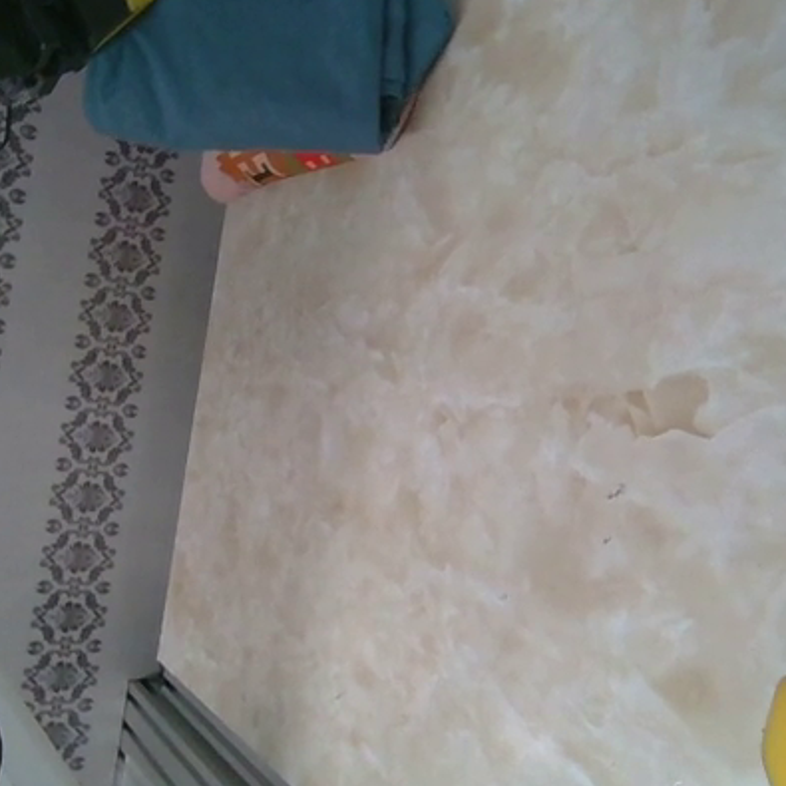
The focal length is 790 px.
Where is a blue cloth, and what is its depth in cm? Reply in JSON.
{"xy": [281, 42], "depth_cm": 48.9}
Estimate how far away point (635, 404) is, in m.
0.343
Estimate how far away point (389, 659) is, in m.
0.461
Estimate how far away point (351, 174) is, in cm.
56.6
